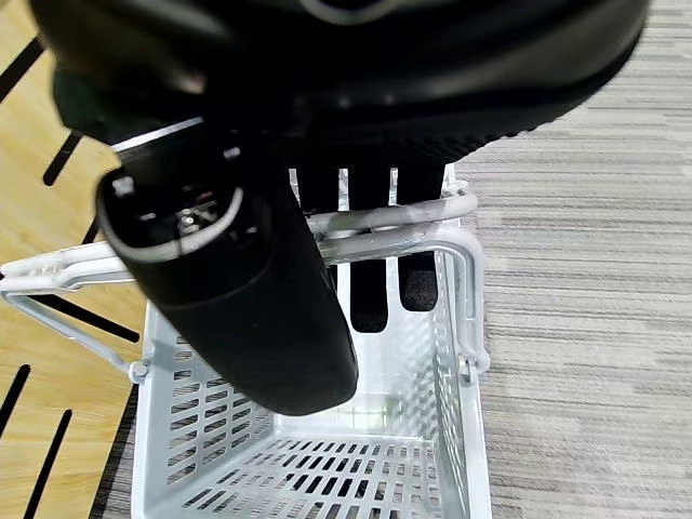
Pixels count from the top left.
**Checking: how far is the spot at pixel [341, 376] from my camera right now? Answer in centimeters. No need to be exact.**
Along the camera's viewing axis, the spot at pixel [341, 376] is 9 cm out.

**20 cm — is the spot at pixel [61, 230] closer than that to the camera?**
No.

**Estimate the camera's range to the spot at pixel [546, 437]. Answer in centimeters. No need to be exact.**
The distance between the lens and the spot at pixel [546, 437] is 53 cm.

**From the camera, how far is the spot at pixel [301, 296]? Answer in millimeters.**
The estimated depth of the spot at pixel [301, 296] from the camera is 65 mm.

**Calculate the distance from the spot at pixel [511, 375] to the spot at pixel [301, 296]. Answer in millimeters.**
The segment joining the spot at pixel [511, 375] and the spot at pixel [301, 296] has a length of 625 mm.

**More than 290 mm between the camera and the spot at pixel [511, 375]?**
Yes.

